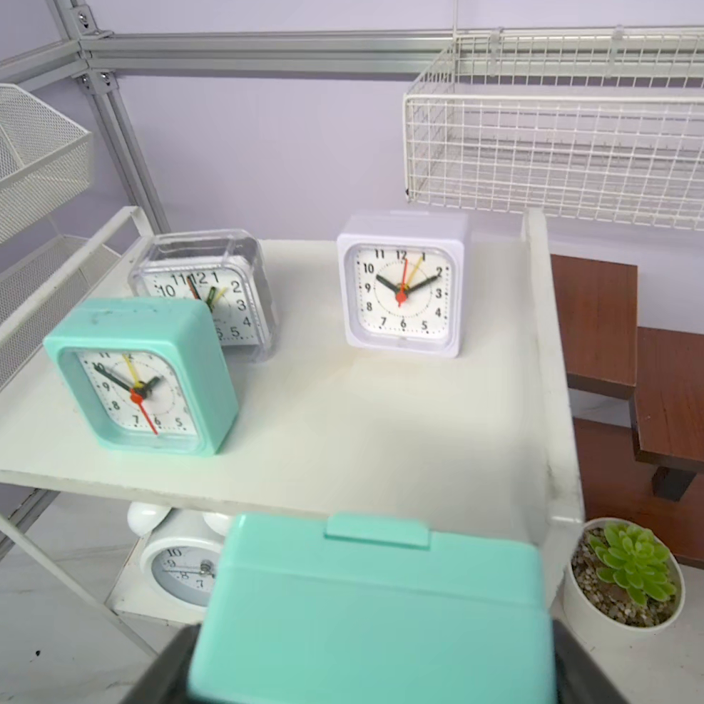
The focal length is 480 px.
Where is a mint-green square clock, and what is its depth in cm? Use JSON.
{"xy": [138, 356], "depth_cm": 18.7}
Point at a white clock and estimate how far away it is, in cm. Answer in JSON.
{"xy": [399, 250], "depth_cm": 21.9}
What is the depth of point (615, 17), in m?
0.41
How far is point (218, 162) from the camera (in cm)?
66.7
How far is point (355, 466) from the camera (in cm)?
20.9
